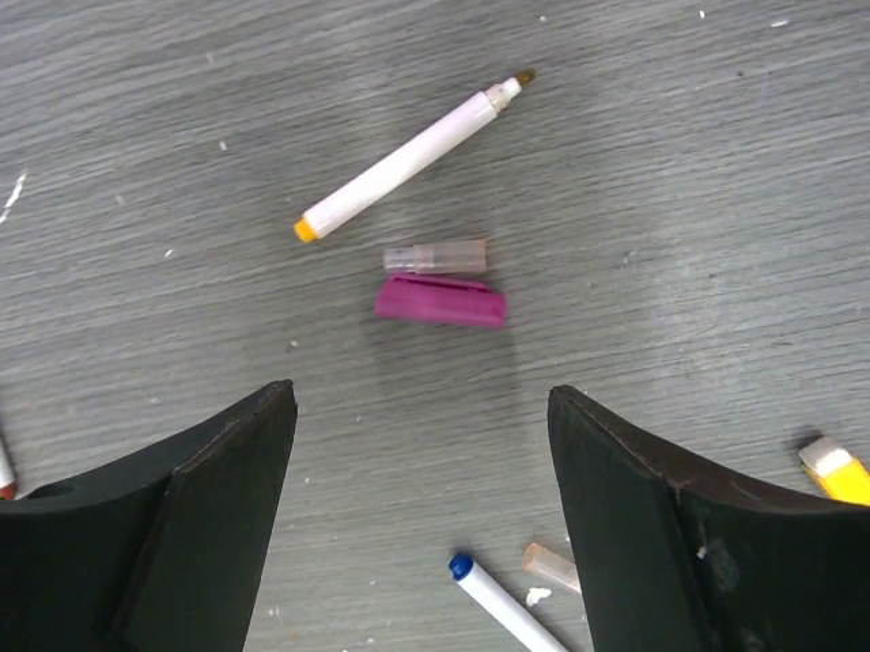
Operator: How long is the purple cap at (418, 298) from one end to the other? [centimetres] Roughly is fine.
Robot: 4 cm.
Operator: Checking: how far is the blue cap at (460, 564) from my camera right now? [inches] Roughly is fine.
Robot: 8 in.
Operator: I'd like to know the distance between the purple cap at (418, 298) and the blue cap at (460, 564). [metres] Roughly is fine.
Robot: 0.10 m.
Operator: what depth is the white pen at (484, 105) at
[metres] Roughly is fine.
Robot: 0.16 m.
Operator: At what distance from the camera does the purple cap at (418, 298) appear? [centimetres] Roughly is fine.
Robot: 17 cm.
